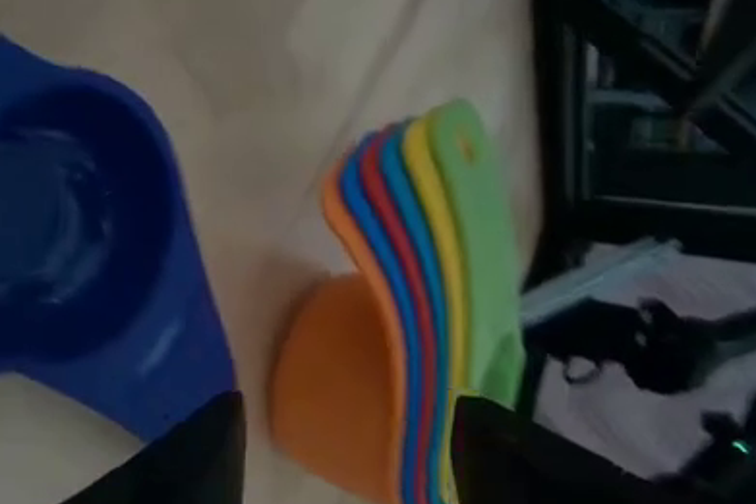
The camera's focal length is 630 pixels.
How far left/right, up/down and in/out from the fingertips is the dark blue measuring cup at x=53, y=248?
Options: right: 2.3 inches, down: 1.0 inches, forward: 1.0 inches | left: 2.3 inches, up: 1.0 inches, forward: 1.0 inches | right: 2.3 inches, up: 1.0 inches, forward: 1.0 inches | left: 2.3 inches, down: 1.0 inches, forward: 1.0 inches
left: 2.3 inches, up: 1.0 inches, forward: 1.0 inches
